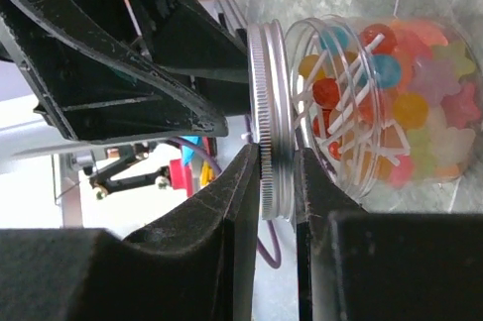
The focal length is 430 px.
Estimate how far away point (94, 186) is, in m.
1.38
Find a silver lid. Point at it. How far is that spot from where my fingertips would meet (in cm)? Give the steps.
Where the fingertips would meet: at (280, 155), depth ≈ 14.9 cm
Silver lid: at (267, 53), depth ≈ 15.1 cm
Ahead = object depth - fingertip depth = 15.1 - 14.9 = 0.2 cm
Right of the fingertips ≈ -0.5 cm
Down from the fingertips ≈ -3.5 cm
Distance = √(ahead² + right² + down²) = √(0.2² + (-0.5)² + (-3.5)²) = 3.5 cm
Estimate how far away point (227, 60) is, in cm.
24.5
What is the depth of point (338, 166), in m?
0.16
